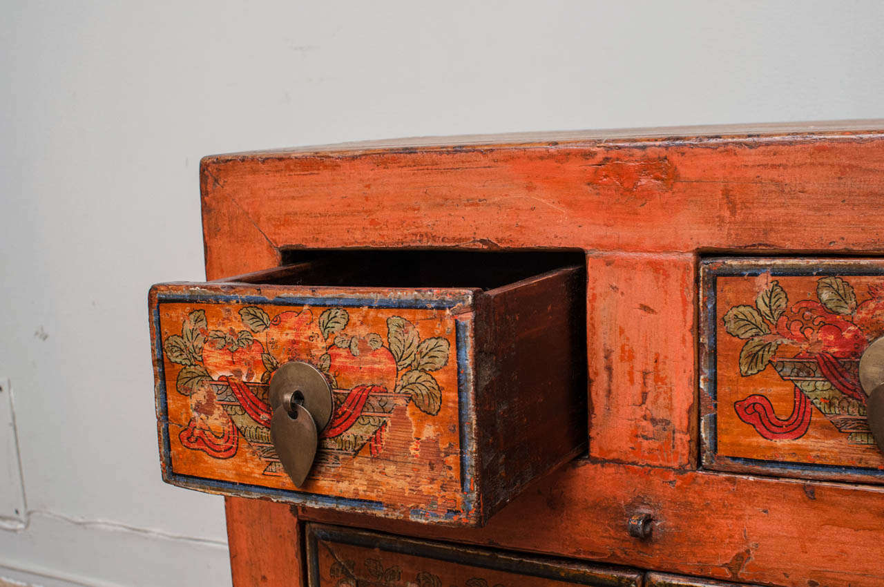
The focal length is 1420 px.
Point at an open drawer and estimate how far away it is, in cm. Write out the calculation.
Position in the image: (385, 376)
Endpoints: (155, 387), (583, 379)
Span in pixels = sqrt((583 - 155)^2 + (387 - 379)^2) = 428 px
Real span ≈ 32.1 cm
Depth = focal length * real span / span in pixels = 1420 * 32.1 / 428 = 106.5 cm
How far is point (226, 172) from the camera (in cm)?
129.0
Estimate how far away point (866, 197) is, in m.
1.069
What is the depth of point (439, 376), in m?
1.022
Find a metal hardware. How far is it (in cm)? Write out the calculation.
Position in the image: (299, 416)
Endpoints: (295, 485), (300, 362)
Span in pixels = sqrt((300 - 295)^2 + (485 - 362)^2) = 123 px
Real span ≈ 9.3 cm
Depth = focal length * real span / span in pixels = 1420 * 9.3 / 123 = 107.4 cm
